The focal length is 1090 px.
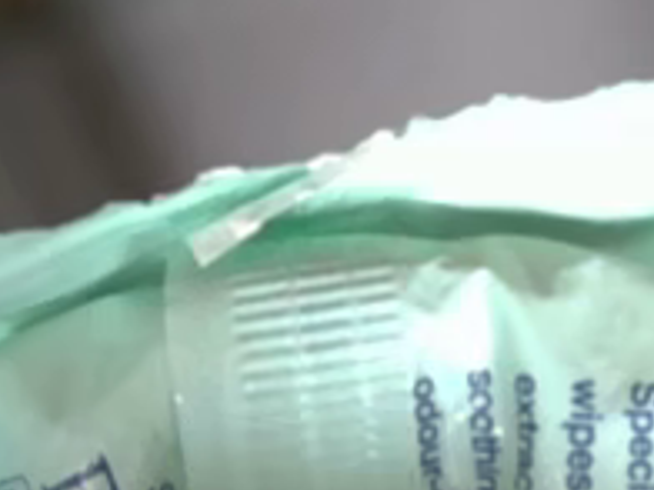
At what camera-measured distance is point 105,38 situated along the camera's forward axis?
234mm

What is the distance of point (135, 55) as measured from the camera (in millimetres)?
236

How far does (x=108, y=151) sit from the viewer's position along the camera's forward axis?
238mm

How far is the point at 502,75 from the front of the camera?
239 millimetres

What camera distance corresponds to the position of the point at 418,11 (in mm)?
237

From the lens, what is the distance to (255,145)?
23.9 centimetres

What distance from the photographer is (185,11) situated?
9.23 inches

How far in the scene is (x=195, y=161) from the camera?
23.9 centimetres
